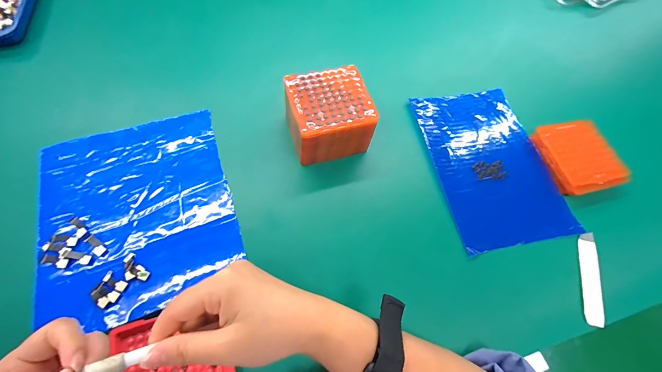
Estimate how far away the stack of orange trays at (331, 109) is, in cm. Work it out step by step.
Edges: (325, 69), (343, 157)
True span ≈ 10.9 cm
Span in the image = √((343 − 325)² + (157 − 69)²) = 90 px
Focal length ≈ 300 px
Depth = focal length × true span ÷ span in the image = 300 × 10.9 ÷ 90 = 36.3 cm
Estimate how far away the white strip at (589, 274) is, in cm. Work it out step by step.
Edges: (586, 233), (595, 327)
True span ≈ 10.4 cm
Span in the image = √((595 − 586)² + (327 − 233)²) = 94 px
Depth = focal length × true span ÷ span in the image = 300 × 10.4 ÷ 94 = 33.2 cm
